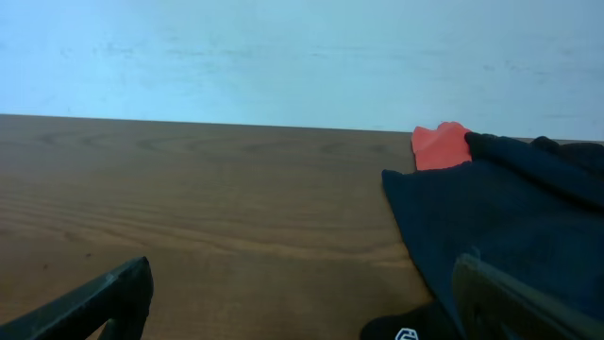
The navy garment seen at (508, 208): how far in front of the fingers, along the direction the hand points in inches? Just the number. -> 8.5
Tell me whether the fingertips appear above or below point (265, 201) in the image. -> below
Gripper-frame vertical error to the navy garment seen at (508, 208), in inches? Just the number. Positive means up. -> -4.2
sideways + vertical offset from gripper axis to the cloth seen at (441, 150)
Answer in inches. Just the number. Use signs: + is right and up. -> [8.3, -3.7]
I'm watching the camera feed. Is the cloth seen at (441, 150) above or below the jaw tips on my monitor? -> above
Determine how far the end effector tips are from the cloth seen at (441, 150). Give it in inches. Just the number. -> 16.8
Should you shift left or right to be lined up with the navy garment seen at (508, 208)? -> right
